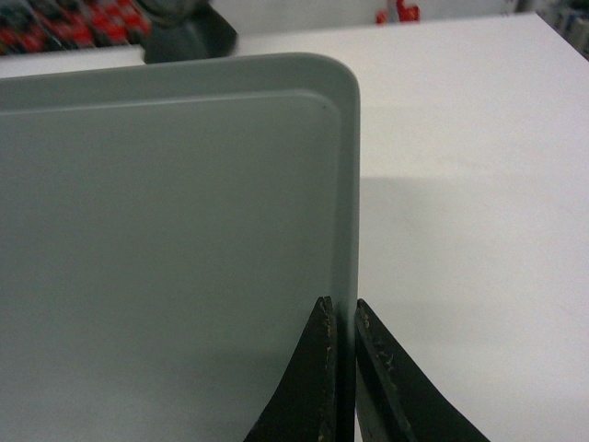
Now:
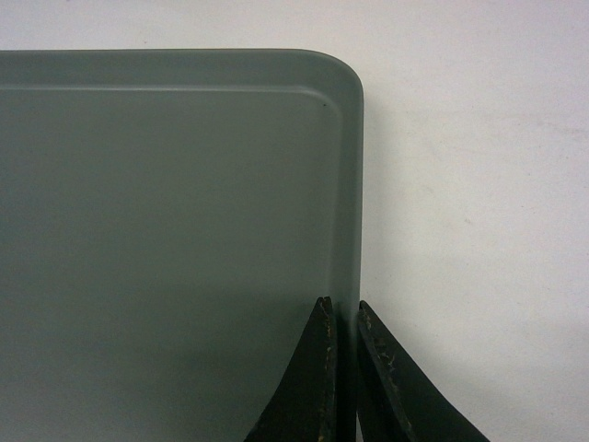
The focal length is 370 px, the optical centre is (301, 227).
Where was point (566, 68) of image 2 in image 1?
[467, 131]
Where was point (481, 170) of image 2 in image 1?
[414, 195]
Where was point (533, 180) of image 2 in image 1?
[443, 199]
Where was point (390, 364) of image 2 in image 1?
on the gripper
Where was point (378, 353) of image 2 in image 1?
on the gripper
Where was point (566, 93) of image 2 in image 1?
[465, 146]
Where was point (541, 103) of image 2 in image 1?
[450, 153]
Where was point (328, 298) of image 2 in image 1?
on the gripper
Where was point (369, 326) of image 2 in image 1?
on the gripper
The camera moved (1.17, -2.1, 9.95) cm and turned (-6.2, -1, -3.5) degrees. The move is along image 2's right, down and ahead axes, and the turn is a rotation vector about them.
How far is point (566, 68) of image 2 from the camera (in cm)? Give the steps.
Match in image 1: (467, 131)
Lens distortion: small
Corrected for the turn = (467, 131) rotated by (6.2, 1, 3.5) degrees = (488, 97)
Shift in x = 488 - 566 = -78 px
Pixels from centre = 488 - 301 = 187 px
Depth = (focal length * move right - pixels from centre * move ahead) / shift = (370 * 1.17 - 187 * 9.95) / (-78) = (432.9 - 1860.65) / (-78) = -1427.75 / (-78) = 18.3 cm
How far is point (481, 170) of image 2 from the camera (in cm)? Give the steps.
Match in image 1: (414, 195)
Lens distortion: small
Corrected for the turn = (414, 195) rotated by (6.2, 1, 3.5) degrees = (426, 161)
Shift in x = 426 - 481 = -55 px
Pixels from centre = 426 - 301 = 125 px
Depth = (focal length * move right - pixels from centre * move ahead) / shift = (370 * 1.17 - 125 * 9.95) / (-55) = (432.9 - 1243.75) / (-55) = -810.85 / (-55) = 14.7 cm
